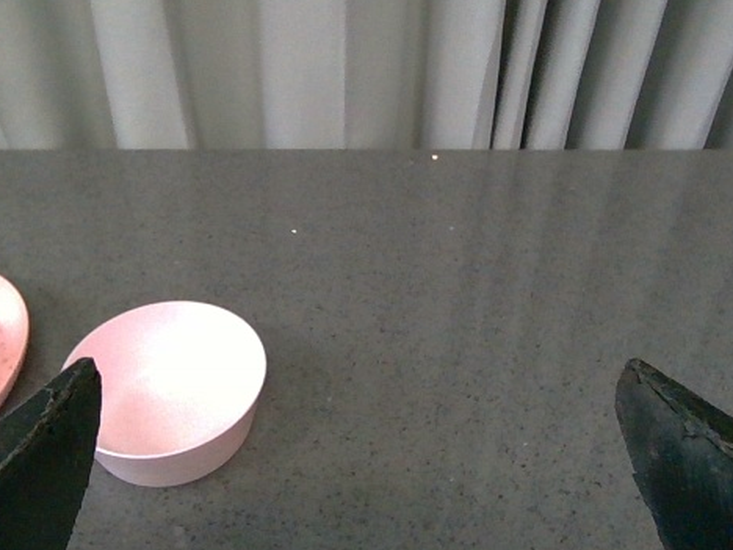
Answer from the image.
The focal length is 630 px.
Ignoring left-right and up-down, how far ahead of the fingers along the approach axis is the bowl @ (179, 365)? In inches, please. 9.5 in from the fingertips.
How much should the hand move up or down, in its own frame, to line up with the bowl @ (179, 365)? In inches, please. Go 8.4 in down.
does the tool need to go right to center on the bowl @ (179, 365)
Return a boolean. false
